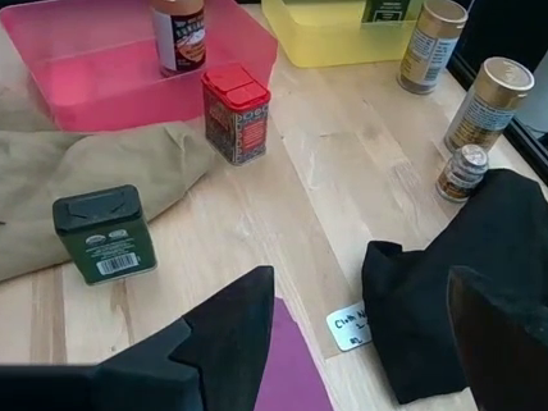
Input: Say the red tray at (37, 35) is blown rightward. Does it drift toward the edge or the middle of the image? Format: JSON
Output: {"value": "the middle"}
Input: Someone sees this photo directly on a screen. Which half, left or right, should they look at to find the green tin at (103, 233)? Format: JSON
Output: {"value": "left"}
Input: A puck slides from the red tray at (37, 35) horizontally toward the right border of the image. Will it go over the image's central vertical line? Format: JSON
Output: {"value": "yes"}
